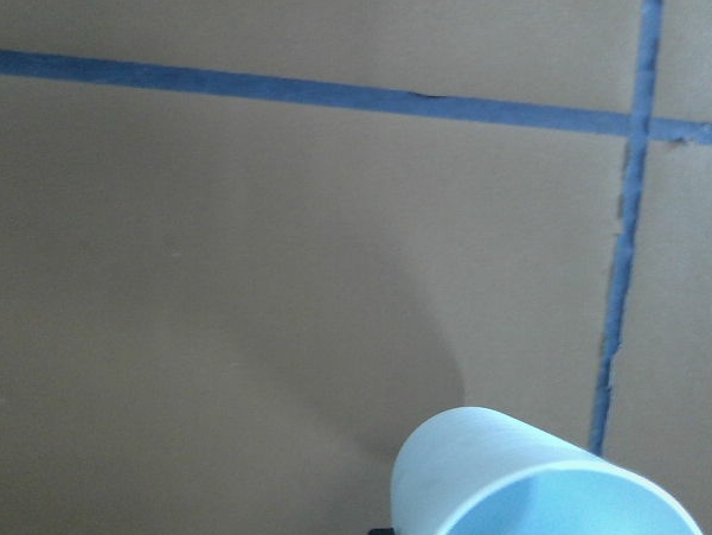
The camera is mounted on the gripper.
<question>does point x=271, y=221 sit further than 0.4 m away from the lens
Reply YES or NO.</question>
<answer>NO</answer>
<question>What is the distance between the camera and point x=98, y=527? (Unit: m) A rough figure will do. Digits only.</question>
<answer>0.24</answer>
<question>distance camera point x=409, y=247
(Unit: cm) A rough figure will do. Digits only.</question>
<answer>24</answer>
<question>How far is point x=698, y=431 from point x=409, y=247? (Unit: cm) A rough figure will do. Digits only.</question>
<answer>16</answer>
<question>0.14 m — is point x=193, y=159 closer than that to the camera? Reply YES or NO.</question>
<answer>NO</answer>
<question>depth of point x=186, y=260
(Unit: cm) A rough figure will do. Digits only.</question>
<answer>23</answer>
